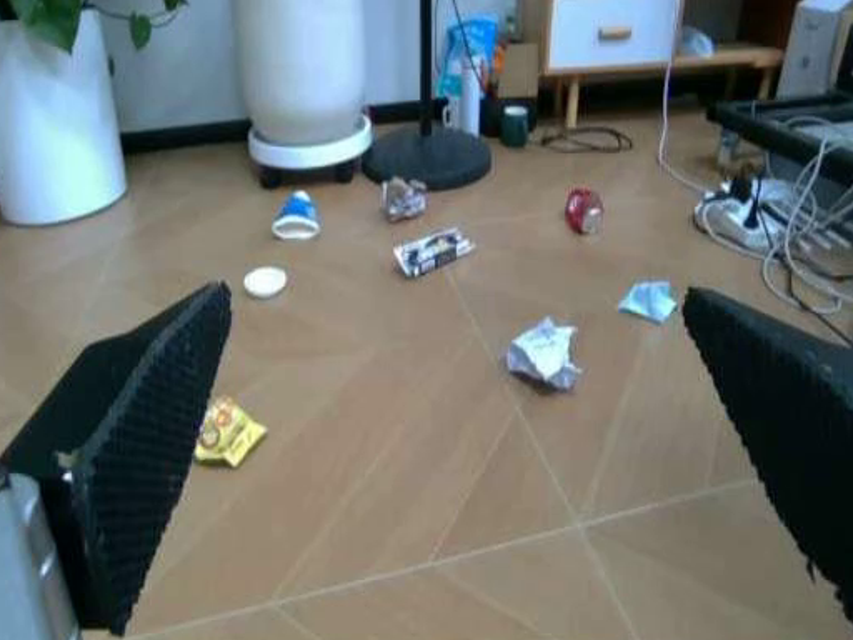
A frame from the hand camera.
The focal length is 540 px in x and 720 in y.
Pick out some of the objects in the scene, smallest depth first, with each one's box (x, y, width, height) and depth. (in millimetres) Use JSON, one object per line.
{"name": "yellow snack wrapper", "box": [195, 398, 72, 70], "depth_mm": 841}
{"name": "crumpled plastic wrapper", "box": [506, 317, 77, 75], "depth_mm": 900}
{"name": "light blue crumpled wrapper", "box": [618, 282, 60, 43], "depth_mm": 1072}
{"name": "white round lid", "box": [243, 267, 45, 33], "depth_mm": 1173}
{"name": "red soda can", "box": [565, 188, 40, 47], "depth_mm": 1326}
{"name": "blue and white cup", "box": [272, 190, 48, 50], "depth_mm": 1372}
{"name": "crumpled plastic wrapper", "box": [382, 177, 44, 45], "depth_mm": 1418}

